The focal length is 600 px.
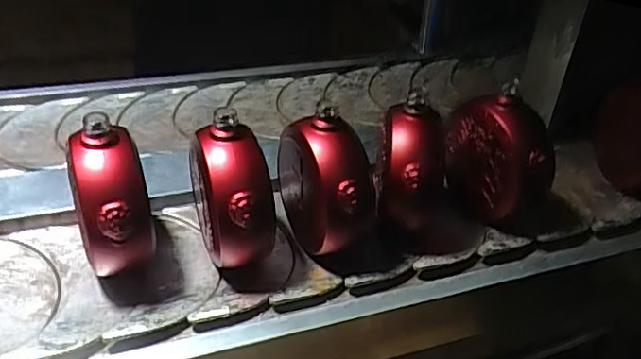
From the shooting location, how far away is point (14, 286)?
56.4 cm

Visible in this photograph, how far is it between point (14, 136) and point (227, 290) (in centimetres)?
38.7

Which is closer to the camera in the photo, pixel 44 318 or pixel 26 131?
pixel 44 318

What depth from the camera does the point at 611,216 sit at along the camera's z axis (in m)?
0.689

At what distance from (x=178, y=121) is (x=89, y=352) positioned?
40.9cm

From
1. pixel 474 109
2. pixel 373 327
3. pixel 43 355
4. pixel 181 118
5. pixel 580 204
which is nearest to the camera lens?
pixel 43 355

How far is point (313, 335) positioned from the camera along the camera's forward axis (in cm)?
53.6

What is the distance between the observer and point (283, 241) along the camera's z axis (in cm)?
64.1

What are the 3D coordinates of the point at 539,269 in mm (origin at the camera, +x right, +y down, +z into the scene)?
(223, 92, 607)

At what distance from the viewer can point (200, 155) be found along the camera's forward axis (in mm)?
572

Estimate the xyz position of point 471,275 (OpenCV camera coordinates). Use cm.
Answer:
(15.0, 9.6, 59.3)

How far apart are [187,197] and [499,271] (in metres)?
0.343

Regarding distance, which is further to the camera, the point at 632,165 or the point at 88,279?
the point at 632,165

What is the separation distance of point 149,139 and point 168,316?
331 mm

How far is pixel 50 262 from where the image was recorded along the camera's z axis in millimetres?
590

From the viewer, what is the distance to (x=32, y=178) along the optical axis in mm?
683

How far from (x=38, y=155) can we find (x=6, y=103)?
0.490 ft

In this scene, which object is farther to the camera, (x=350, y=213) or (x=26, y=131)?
(x=26, y=131)

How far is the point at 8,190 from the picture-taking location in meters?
0.664

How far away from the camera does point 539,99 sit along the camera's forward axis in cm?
86.8

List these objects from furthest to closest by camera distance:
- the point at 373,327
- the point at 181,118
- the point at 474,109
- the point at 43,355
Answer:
1. the point at 181,118
2. the point at 474,109
3. the point at 373,327
4. the point at 43,355

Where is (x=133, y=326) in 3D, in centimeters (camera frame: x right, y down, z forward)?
(-16.4, 12.9, 52.6)

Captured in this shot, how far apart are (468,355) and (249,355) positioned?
0.859ft
